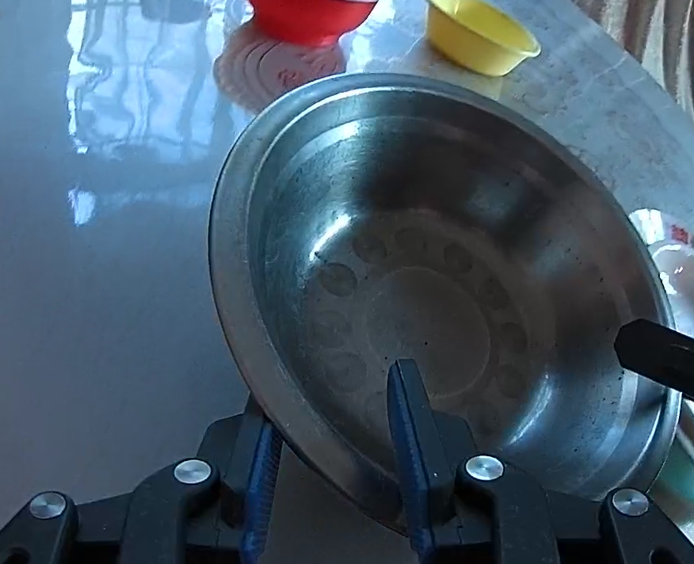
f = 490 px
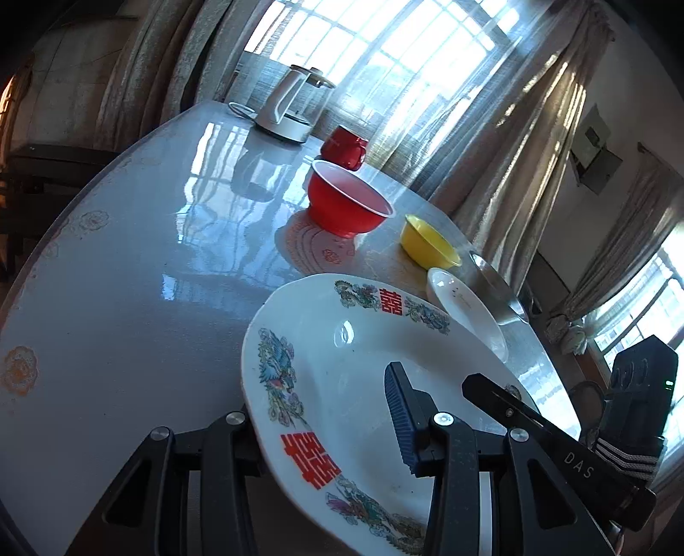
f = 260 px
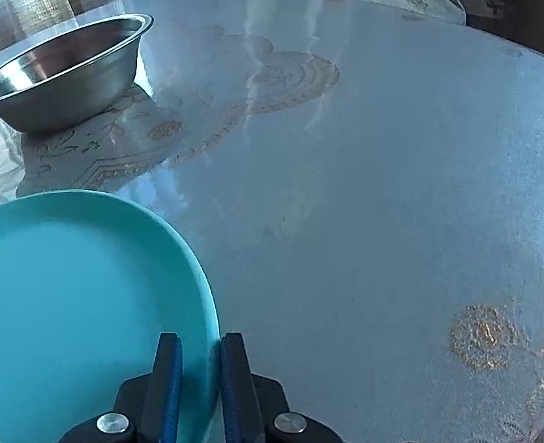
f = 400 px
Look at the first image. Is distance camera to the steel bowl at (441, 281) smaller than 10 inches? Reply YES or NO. YES
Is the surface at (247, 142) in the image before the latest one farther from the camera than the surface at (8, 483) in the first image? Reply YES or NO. YES
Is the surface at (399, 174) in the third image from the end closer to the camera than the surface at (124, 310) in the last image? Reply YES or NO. NO
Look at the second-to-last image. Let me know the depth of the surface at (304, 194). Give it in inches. 13.3 inches
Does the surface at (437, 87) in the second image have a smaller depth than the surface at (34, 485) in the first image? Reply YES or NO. NO
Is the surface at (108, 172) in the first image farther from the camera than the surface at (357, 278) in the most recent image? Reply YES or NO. YES
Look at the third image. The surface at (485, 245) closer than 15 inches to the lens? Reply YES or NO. YES
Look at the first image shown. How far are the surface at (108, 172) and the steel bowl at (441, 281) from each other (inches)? 6.2 inches
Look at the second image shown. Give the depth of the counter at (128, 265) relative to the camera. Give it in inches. 5.0 inches
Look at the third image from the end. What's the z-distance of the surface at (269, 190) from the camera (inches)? 5.8 inches
